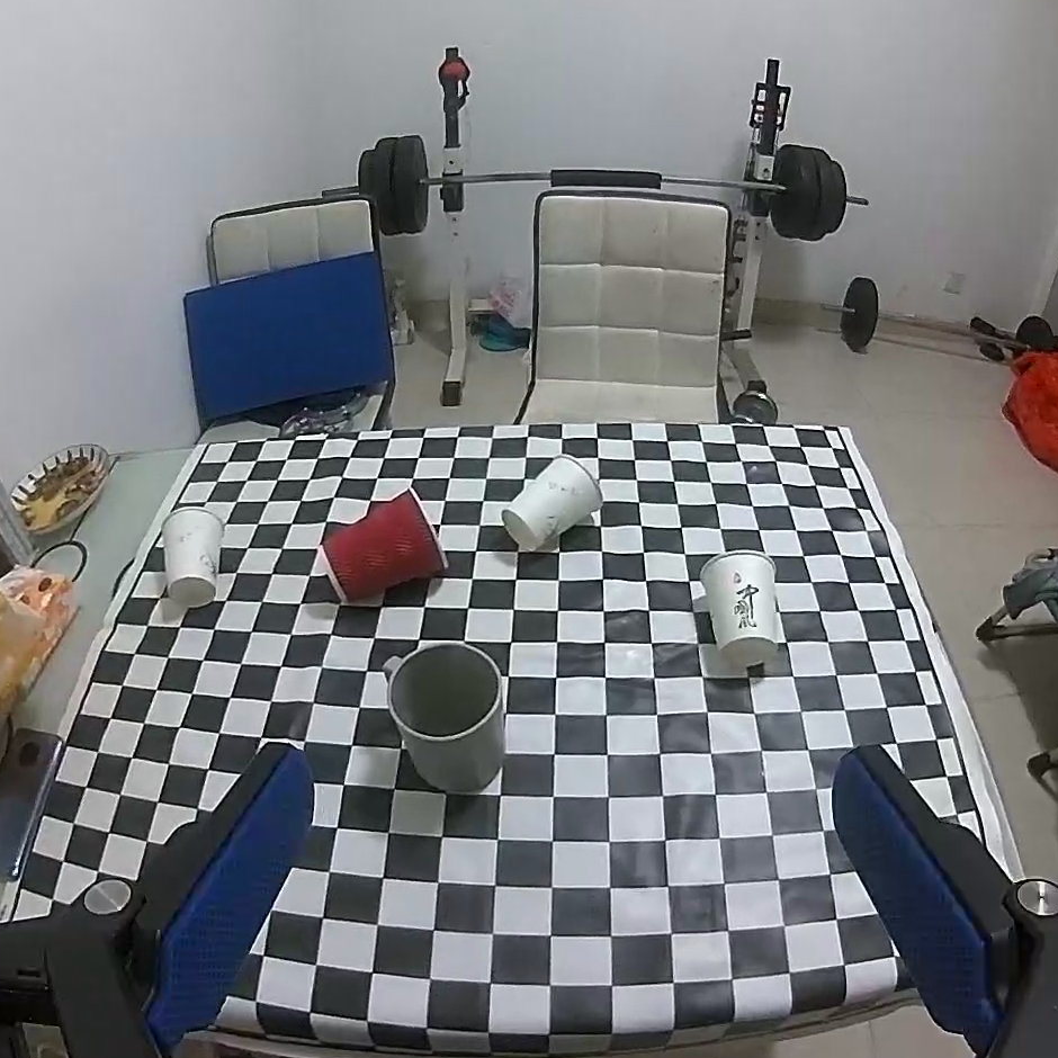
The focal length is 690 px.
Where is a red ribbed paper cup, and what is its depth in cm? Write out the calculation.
Position in the image: (384, 545)
Endpoints: (330, 569), (433, 527)
Size in the image = sqrt((433 - 330)^2 + (569 - 527)^2) = 111 px
True size ≈ 10.8 cm
Distance = focal length * true size / size in the image = 690 * 10.8 / 111 = 67.1 cm
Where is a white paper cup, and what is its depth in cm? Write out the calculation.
Position in the image: (553, 500)
Endpoints: (511, 539), (592, 473)
Size in the image = sqrt((592 - 511)^2 + (539 - 473)^2) = 104 px
True size ≈ 10.6 cm
Distance = focal length * true size / size in the image = 690 * 10.6 / 104 = 70.3 cm
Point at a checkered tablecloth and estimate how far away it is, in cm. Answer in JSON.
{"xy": [577, 866], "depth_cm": 49.2}
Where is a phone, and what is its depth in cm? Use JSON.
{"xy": [15, 809], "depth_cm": 46.7}
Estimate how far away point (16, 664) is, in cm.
48.4
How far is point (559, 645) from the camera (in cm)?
63.8
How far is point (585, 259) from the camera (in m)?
1.325
